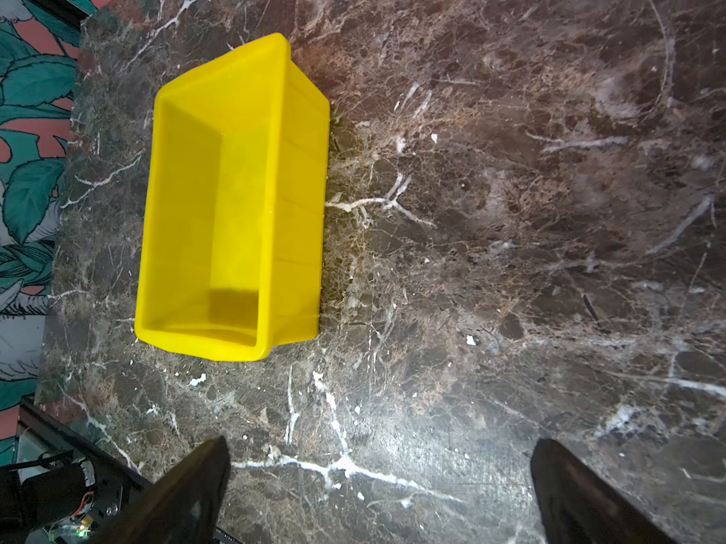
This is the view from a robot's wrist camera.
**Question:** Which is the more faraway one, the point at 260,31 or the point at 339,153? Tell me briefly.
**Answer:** The point at 260,31 sits farther back.

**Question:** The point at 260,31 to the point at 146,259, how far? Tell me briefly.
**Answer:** Best guess: 11.1 in.

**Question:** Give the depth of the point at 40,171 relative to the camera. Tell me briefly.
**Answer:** 24.0 in from the camera.

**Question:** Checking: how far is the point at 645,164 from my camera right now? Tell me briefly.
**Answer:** 7.2 in or so.

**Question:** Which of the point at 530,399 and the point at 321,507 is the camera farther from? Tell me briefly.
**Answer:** That's the point at 321,507.

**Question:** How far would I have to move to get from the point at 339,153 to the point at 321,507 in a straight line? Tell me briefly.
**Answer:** My estimate is 12.2 in.

